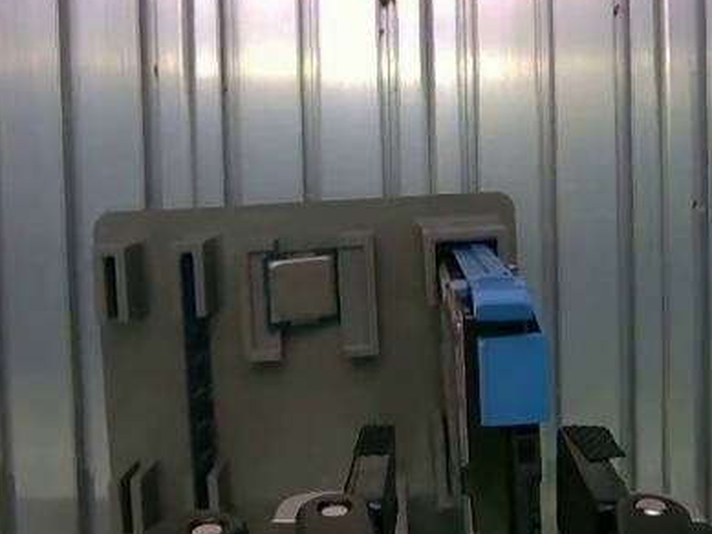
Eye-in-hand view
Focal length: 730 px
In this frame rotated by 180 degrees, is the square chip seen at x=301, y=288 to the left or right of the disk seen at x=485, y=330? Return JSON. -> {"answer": "right"}
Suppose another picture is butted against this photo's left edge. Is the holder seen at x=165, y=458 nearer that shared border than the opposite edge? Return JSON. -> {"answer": "yes"}
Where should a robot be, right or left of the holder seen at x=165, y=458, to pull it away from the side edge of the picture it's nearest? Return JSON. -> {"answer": "right"}
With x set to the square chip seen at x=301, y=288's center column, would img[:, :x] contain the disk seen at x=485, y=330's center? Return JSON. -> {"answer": "no"}
